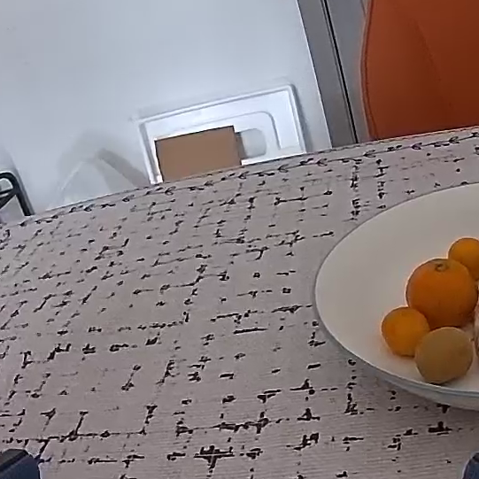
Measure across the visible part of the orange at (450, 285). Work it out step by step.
True size ≈ 3.3 cm
Endpoints: (422, 314), (468, 268)
Size in the image = √((468 − 422)² + (314 − 268)²) = 65 px
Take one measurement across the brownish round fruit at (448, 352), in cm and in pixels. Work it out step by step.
True size ≈ 2.8 cm
Endpoints: (418, 368), (471, 341)
Size in the image = √((471 − 418)² + (368 − 341)²) = 59 px
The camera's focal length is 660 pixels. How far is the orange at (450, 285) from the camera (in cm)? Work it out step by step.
Distance = focal length × true size / size in the image = 660 × 3.3 / 65 = 33.5 cm
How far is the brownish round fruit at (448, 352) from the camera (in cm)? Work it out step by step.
Distance = focal length × true size / size in the image = 660 × 2.8 / 59 = 31.3 cm
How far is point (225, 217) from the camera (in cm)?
54.9
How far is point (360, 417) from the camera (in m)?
0.306
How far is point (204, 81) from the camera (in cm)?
181.0
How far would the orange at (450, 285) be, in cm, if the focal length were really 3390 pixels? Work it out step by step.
Distance = focal length × true size / size in the image = 3390 × 3.3 / 65 = 172.1 cm
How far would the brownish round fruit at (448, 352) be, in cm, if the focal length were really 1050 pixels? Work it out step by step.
Distance = focal length × true size / size in the image = 1050 × 2.8 / 59 = 49.8 cm
